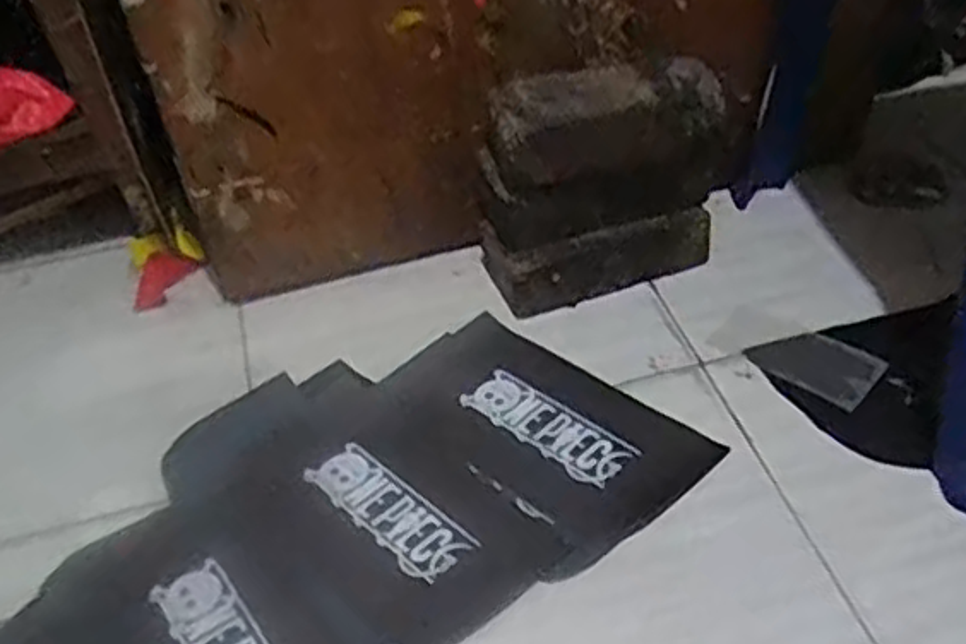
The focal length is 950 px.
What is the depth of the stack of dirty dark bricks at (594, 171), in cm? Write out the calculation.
Edges: (478, 155), (737, 153)
True span ≈ 24.9 cm
Apparent span = √((737 - 478)² + (155 - 153)²) = 259 px
Depth = focal length × true span / apparent span = 950 × 24.9 / 259 = 91.3 cm
